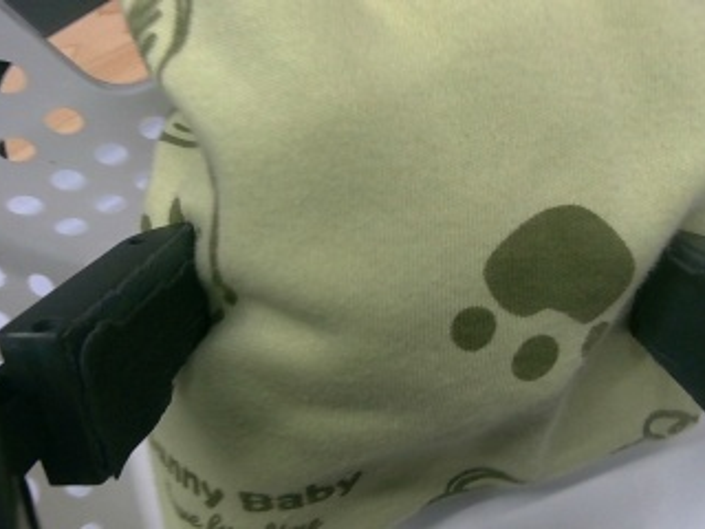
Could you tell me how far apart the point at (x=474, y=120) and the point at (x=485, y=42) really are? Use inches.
0.4

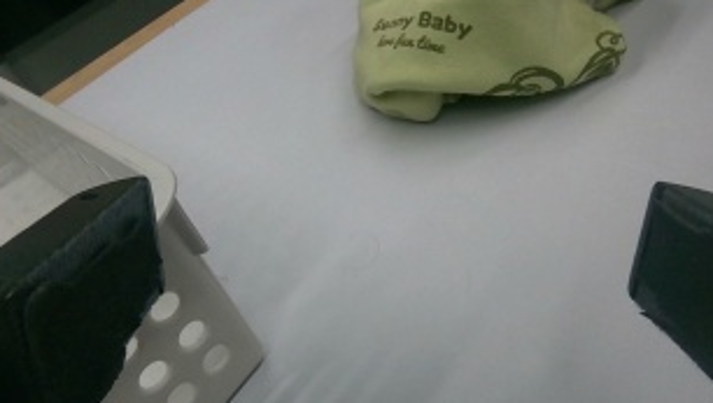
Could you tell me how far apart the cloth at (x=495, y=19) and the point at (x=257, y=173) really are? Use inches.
5.1

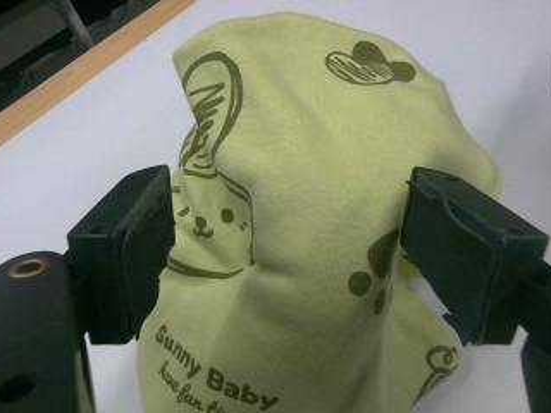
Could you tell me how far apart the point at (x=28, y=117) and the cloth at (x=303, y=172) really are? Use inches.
14.0

